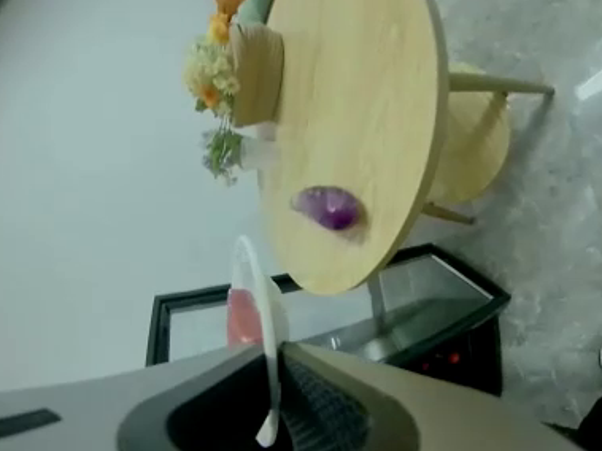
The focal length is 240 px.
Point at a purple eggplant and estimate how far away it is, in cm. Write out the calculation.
Location: (331, 207)
Edges: (318, 223), (339, 188)
Apparent size = √((339 - 318)² + (223 - 188)²) = 41 px
Actual size ≈ 4.2 cm
Distance = focal length · actual size / apparent size = 240 · 4.2 / 41 = 24.6 cm
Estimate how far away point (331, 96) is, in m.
0.280
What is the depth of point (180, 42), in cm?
115.9
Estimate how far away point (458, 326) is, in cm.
52.1
